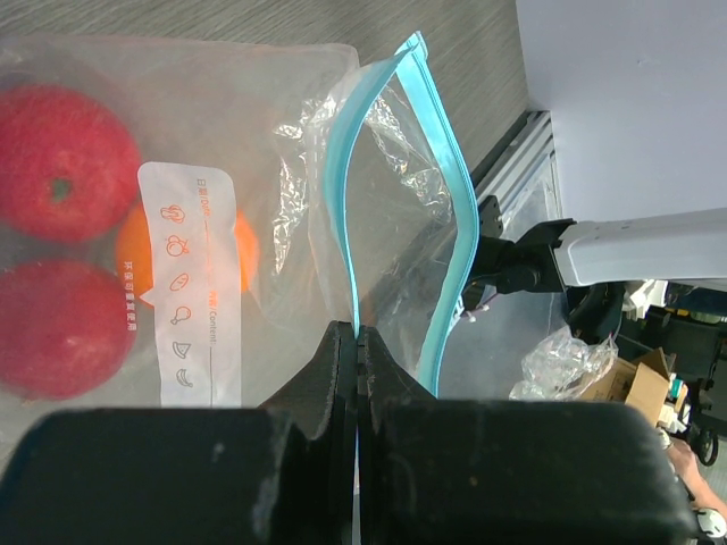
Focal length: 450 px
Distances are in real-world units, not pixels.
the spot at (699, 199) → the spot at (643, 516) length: 831 mm
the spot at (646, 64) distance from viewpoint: 597 mm
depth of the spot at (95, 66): 268 mm
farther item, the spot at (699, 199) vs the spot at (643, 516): the spot at (699, 199)
